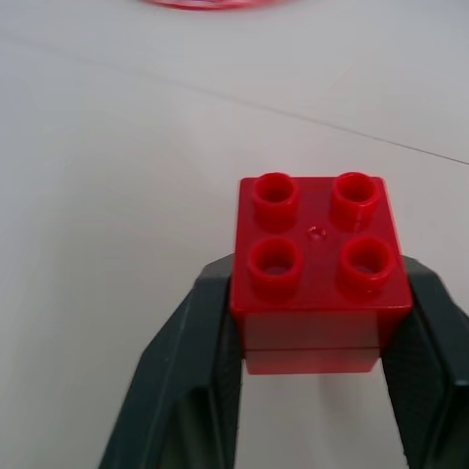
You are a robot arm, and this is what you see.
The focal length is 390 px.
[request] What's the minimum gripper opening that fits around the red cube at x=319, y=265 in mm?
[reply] Around 32 mm.
